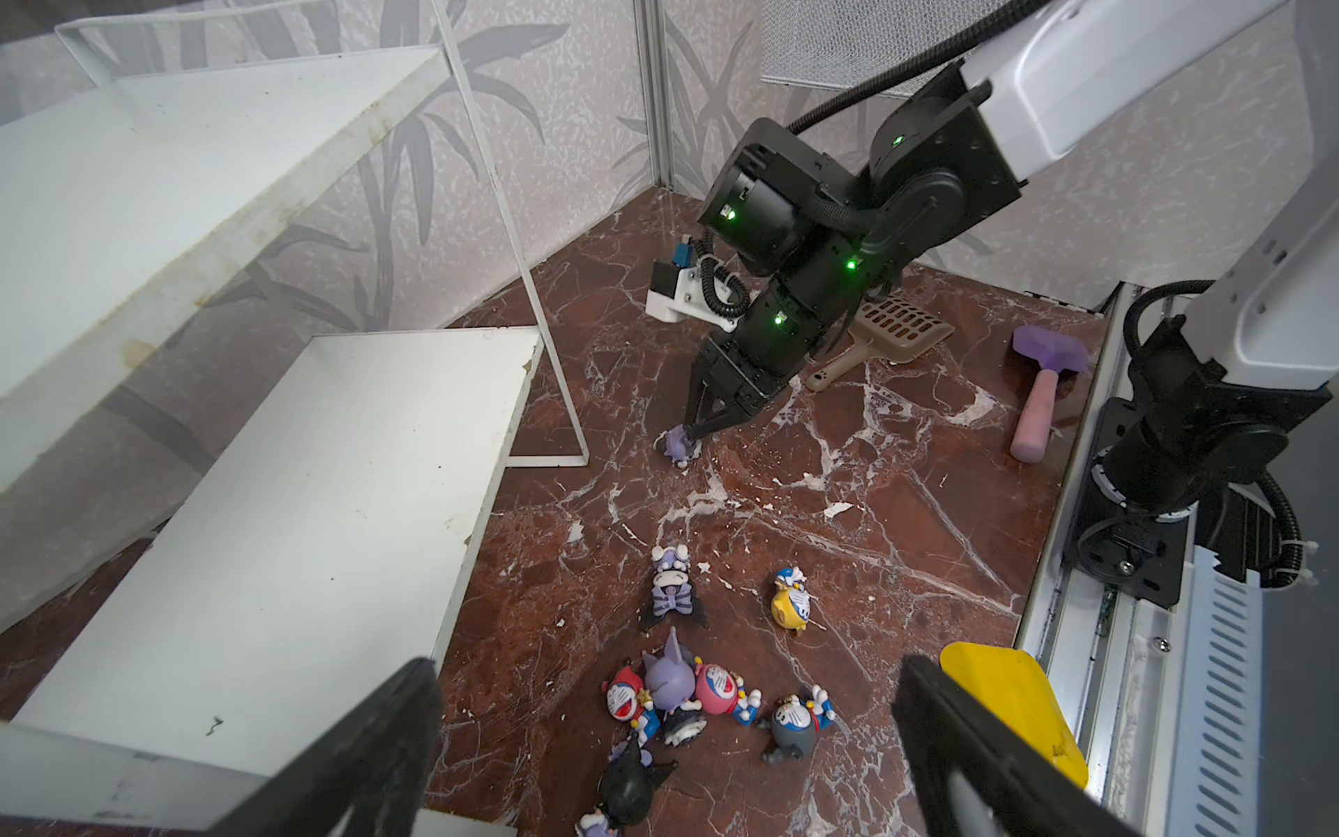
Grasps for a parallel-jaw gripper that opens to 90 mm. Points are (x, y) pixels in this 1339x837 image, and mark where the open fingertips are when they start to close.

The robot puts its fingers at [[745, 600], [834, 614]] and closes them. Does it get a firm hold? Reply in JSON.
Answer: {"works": true}

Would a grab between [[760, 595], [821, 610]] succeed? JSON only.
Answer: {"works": true}

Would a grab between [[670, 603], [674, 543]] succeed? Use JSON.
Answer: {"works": false, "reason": "finger_hits_object"}

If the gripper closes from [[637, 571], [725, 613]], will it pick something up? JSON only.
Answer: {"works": true}

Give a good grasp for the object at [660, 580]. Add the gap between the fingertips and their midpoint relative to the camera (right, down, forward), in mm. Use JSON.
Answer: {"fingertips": [[642, 604], [706, 587]], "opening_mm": 54, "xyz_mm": [6, 138, 387]}

